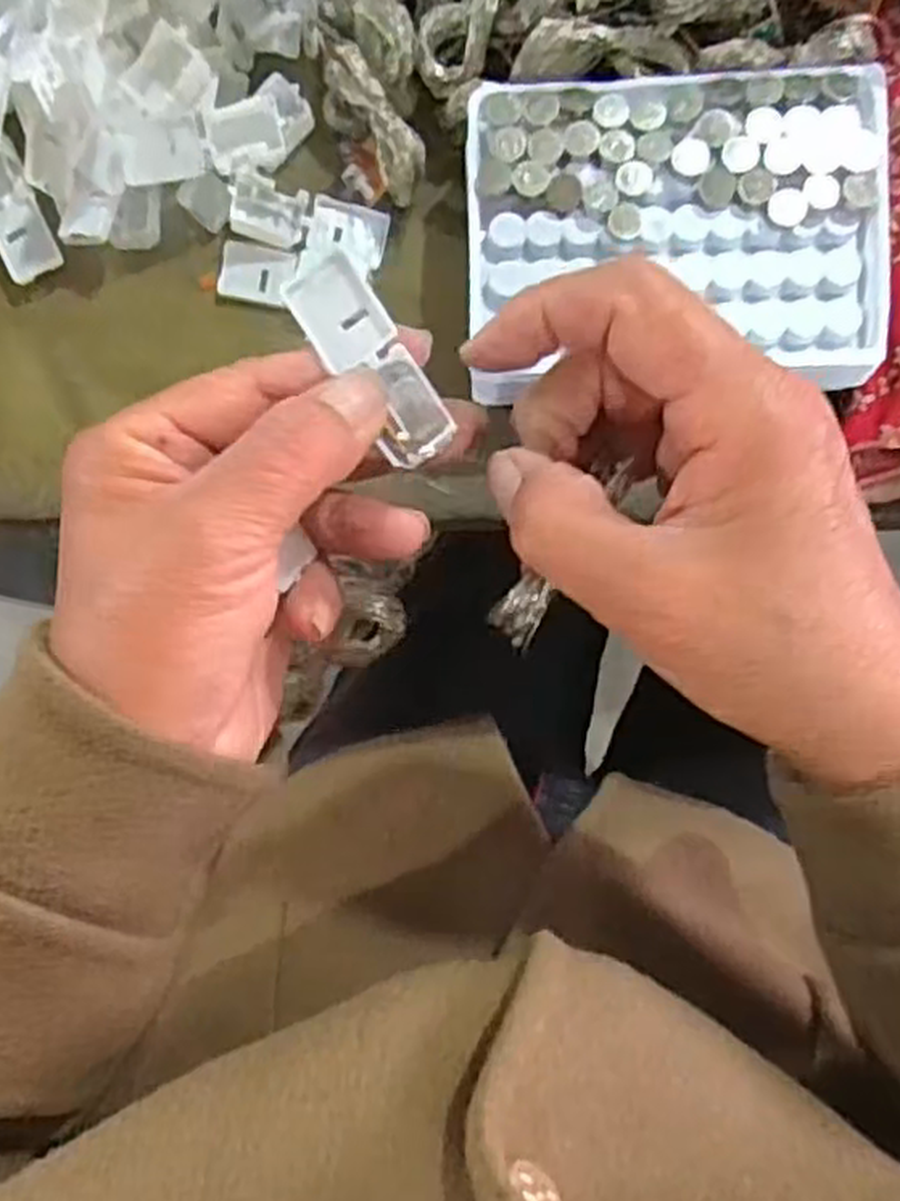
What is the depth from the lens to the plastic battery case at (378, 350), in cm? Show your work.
Edges: (304, 260), (429, 462)
Real span parallel to the image plane ≈ 6.0 cm
Span in pixels = sqrt((429 - 304)^2 + (462 - 260)^2) = 238 px
Focal length ≈ 930 px
Depth = focal length * real span / span in pixels = 930 * 6.0 / 238 = 23.4 cm
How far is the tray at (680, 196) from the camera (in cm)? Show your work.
Edges: (468, 228), (889, 228)
Real span parallel to the image plane ≈ 13.5 cm
Span in pixels = 889 - 468 = 421 px
Depth = focal length * real span / span in pixels = 930 * 13.5 / 421 = 29.8 cm
